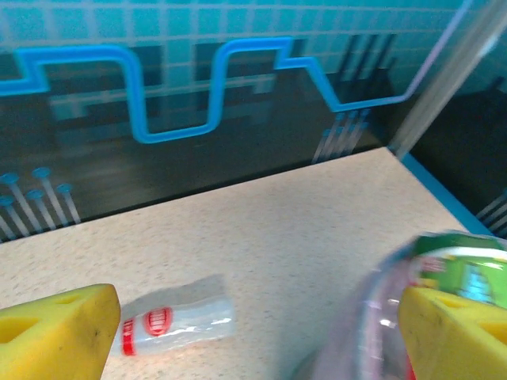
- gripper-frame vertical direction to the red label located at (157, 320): Down.
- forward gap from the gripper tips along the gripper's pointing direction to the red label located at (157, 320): 20.4 cm.
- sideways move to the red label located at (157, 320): Left by 12.8 cm.
